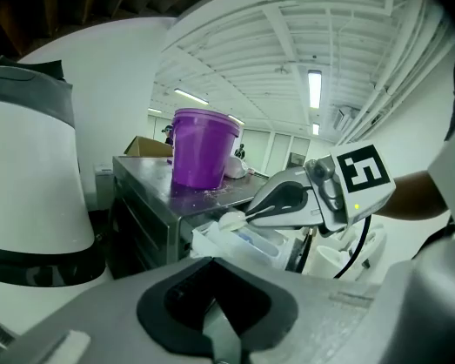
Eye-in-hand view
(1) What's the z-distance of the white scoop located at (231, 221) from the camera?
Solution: About 0.19 m.
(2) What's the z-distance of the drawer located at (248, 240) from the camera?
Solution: About 0.23 m.
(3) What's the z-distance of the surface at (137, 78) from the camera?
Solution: About 1.04 m.
